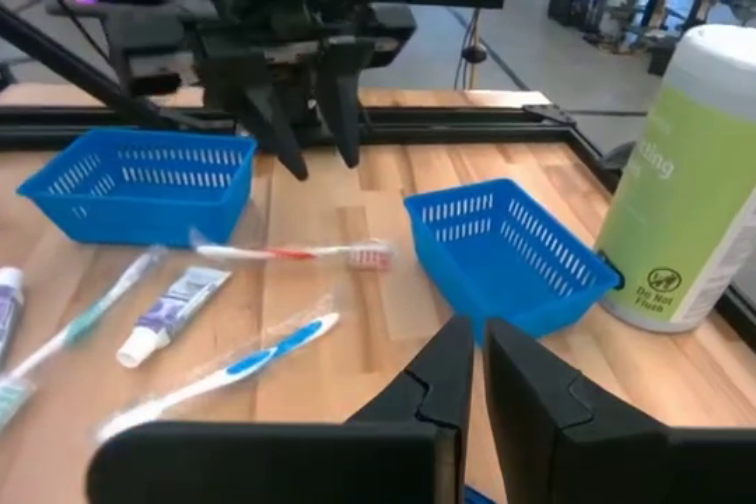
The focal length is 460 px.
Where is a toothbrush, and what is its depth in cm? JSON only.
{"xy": [254, 363], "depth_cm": 30.4}
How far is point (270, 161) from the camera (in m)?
0.51
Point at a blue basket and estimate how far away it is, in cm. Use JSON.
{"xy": [135, 186], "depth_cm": 44.5}
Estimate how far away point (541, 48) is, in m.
3.98
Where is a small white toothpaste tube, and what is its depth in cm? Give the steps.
Position in the image: (167, 317)
Edge pixels: (121, 364), (213, 269)
Size in the image = sqrt((213 - 121)^2 + (364 - 269)^2) = 132 px
True size ≈ 9.6 cm
Depth = focal length * true size / size in the image = 460 * 9.6 / 132 = 33.5 cm
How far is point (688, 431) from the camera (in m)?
0.04
